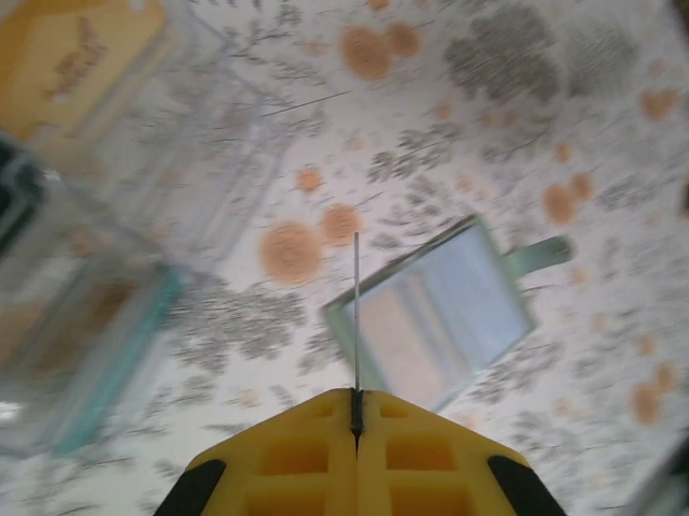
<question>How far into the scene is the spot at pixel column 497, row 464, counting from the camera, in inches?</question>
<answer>It's about 2.4 inches away.</answer>
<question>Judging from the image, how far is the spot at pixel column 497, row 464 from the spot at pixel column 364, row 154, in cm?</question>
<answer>Just about 27.1 centimetres.</answer>
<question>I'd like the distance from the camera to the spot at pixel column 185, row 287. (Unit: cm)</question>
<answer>Approximately 24.4 centimetres.</answer>
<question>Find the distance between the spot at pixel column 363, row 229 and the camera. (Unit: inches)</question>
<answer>About 11.8 inches.</answer>
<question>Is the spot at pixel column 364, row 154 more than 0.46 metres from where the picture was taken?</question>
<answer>No</answer>
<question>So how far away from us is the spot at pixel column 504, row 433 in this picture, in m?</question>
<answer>Roughly 0.317 metres.</answer>
